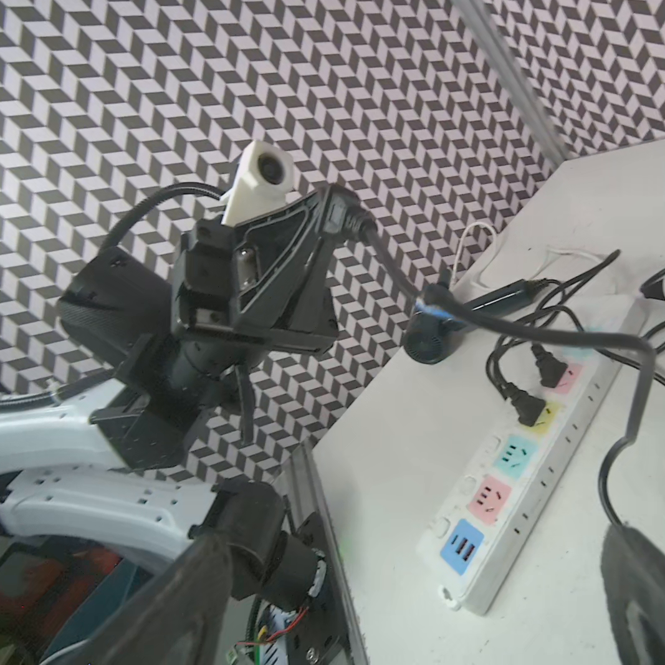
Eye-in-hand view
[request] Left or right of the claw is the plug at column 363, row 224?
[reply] left
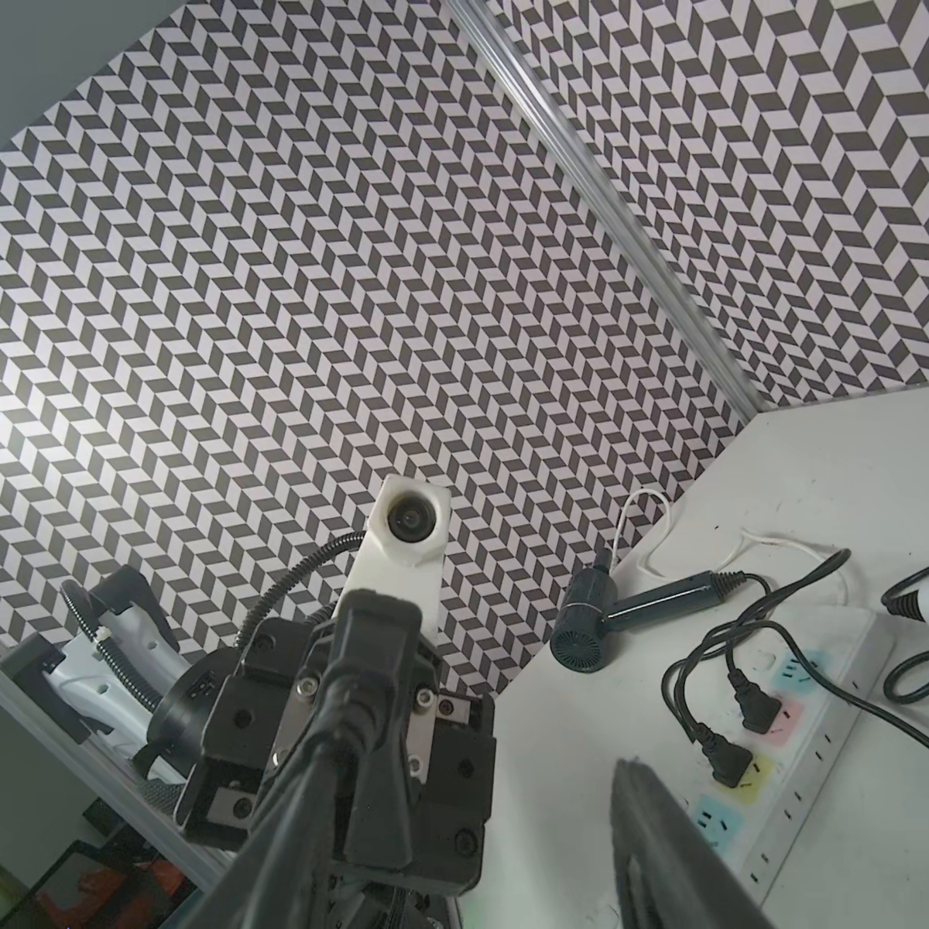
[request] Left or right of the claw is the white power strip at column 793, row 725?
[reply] right
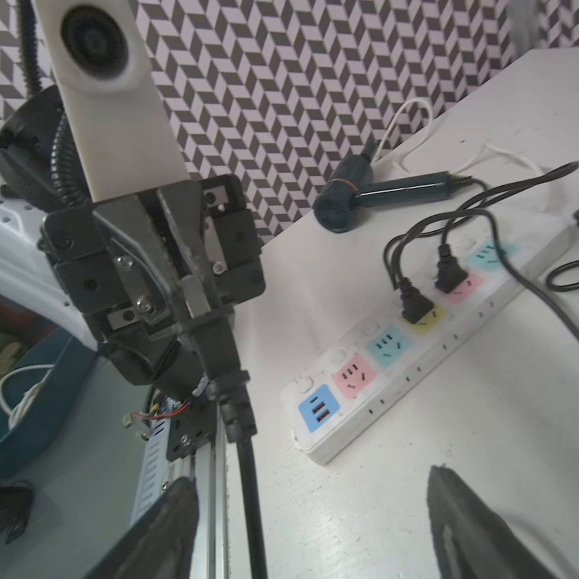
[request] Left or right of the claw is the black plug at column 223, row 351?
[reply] left
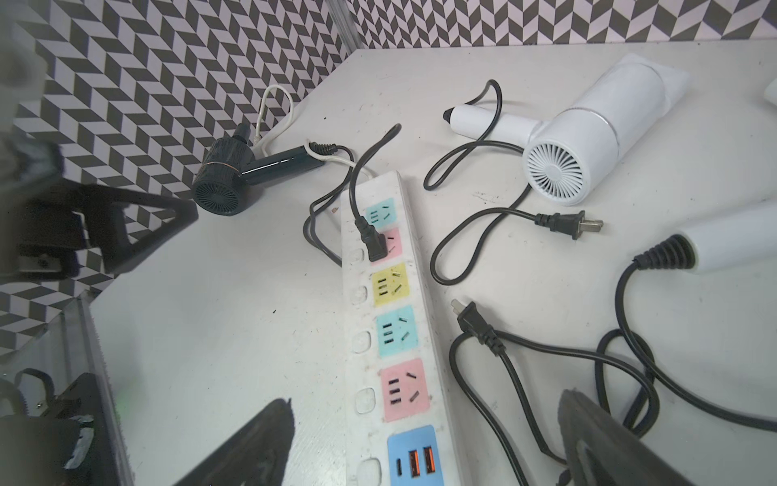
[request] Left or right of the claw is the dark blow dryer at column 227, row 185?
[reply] left
